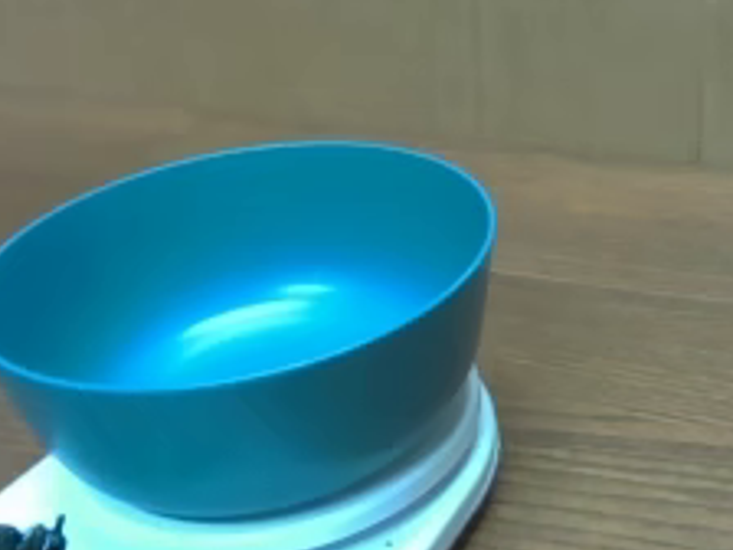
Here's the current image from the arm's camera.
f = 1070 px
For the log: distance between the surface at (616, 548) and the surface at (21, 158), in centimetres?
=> approximately 54.0 centimetres
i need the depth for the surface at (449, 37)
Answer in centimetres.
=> approximately 68.4 centimetres
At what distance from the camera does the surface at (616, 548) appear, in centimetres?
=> approximately 35.9 centimetres
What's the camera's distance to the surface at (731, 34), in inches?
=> approximately 23.0 inches
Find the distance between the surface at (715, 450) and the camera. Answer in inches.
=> approximately 15.5 inches
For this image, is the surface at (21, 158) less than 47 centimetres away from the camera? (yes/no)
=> no
